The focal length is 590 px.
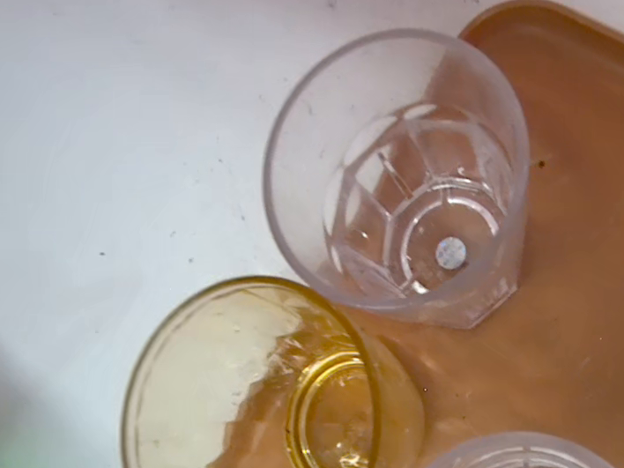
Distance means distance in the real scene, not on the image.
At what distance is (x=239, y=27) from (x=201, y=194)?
0.084 meters

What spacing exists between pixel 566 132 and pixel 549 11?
0.170ft

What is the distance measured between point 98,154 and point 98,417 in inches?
4.99

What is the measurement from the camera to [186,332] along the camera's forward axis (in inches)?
7.94

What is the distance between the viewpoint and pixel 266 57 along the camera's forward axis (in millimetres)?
332

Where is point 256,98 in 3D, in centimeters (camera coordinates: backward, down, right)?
(-32.8, -6.1, -2.2)

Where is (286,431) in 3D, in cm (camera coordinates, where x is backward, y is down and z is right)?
(-26.4, 8.2, -1.0)

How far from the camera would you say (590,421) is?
21.5 centimetres

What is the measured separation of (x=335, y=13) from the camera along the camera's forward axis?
323 mm

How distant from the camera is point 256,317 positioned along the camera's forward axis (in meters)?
0.207

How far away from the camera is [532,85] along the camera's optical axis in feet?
0.872

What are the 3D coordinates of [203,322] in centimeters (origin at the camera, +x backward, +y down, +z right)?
(-20.2, 2.7, -3.2)

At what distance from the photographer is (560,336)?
0.754 ft

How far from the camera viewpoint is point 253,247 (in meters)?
0.306

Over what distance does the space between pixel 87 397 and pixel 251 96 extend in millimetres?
160

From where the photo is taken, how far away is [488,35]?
278 millimetres

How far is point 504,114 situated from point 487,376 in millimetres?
109
